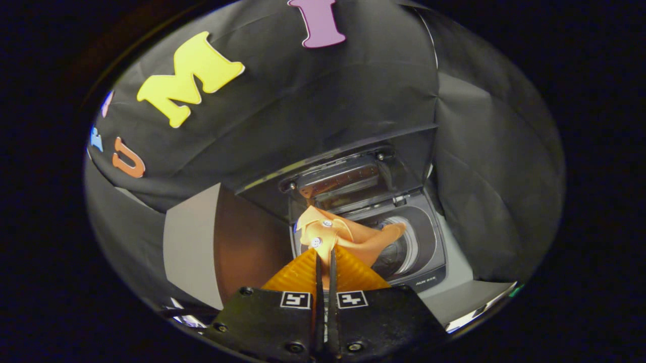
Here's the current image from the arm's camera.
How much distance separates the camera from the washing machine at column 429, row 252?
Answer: ~30.0 cm
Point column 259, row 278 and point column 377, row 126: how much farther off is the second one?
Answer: ~39.1 cm
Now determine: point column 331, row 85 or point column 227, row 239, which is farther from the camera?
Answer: Point column 331, row 85
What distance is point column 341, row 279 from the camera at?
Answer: ~8.8 cm
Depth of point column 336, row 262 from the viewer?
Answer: ~11.1 cm
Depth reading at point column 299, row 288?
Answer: ~7.7 cm
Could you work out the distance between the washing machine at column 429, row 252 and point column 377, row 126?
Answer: ~59.7 cm
